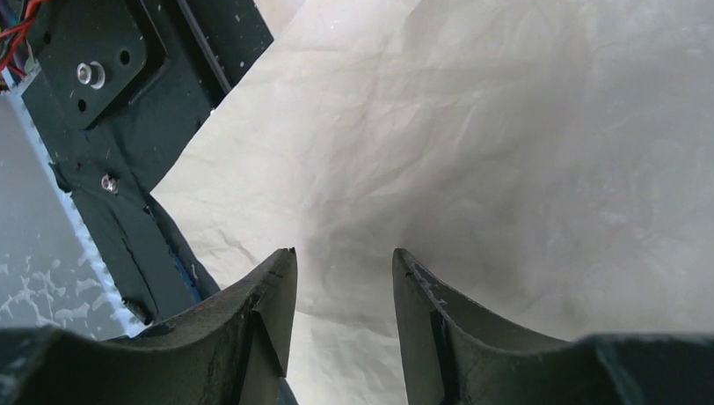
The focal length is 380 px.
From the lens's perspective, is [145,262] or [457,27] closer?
[457,27]

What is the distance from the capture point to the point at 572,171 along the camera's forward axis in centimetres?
12.1

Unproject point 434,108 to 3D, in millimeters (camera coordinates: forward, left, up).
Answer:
(137, -28, 34)

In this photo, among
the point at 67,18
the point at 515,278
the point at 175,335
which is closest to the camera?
the point at 175,335

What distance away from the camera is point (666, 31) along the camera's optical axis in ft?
0.351

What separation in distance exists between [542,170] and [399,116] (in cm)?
5.3

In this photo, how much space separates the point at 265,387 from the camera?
0.096m

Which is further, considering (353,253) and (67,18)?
(67,18)

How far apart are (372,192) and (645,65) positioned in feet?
0.311

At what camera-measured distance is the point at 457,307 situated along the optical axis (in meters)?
0.088

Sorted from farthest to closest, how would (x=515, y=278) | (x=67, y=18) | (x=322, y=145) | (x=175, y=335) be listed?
(x=67, y=18), (x=322, y=145), (x=515, y=278), (x=175, y=335)

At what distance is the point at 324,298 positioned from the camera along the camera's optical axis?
0.549 ft

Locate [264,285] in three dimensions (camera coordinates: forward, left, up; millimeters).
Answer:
(102, 25, -22)

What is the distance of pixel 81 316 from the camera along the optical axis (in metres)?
0.228

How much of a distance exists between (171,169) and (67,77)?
3.05 inches

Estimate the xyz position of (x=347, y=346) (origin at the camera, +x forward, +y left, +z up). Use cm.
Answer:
(16.6, 0.4, -6.3)

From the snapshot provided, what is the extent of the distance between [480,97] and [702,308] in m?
0.093

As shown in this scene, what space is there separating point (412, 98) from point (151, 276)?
161 mm

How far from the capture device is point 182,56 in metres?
0.174

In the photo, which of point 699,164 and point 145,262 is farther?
point 145,262

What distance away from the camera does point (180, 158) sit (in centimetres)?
17.9

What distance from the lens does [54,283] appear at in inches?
9.19

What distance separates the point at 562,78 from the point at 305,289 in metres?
0.127
